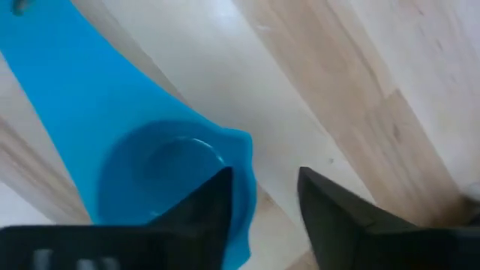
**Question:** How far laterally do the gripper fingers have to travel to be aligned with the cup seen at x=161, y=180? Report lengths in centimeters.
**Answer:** Left 4.6 cm

